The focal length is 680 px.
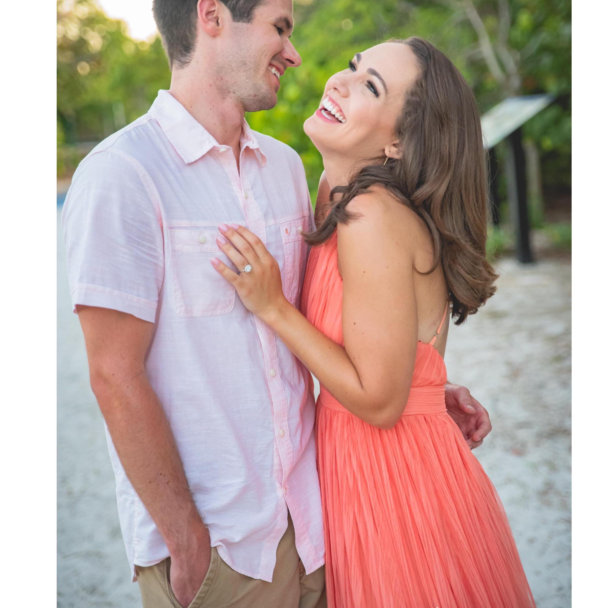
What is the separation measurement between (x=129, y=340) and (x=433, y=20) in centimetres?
775

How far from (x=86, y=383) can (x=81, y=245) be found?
151 inches

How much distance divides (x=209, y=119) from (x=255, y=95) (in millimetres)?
123

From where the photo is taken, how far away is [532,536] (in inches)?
124

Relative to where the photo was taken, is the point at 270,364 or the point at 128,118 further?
the point at 128,118

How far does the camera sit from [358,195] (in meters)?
1.52

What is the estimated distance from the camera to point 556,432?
4.00 metres

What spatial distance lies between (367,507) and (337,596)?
214 mm

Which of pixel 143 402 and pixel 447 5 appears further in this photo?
pixel 447 5

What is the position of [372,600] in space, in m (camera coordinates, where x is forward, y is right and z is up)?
(1.58, 0.16, -0.67)

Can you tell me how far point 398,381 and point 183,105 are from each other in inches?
30.5

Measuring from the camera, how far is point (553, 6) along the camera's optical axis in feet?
21.7

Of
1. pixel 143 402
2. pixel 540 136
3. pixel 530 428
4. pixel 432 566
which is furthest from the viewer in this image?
pixel 540 136

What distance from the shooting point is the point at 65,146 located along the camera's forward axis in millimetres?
5258

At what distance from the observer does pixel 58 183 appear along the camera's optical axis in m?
4.30

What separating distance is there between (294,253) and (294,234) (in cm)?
5

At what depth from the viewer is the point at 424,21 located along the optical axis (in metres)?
8.00

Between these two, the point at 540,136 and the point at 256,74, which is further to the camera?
the point at 540,136

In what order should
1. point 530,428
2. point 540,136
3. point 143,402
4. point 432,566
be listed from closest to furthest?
1. point 143,402
2. point 432,566
3. point 530,428
4. point 540,136

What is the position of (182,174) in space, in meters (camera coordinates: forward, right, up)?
(1.45, -0.26, 0.28)

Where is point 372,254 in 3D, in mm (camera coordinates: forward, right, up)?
(1472, 149, 107)

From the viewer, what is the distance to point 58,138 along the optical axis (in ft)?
17.6

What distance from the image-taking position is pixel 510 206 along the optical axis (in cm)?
711
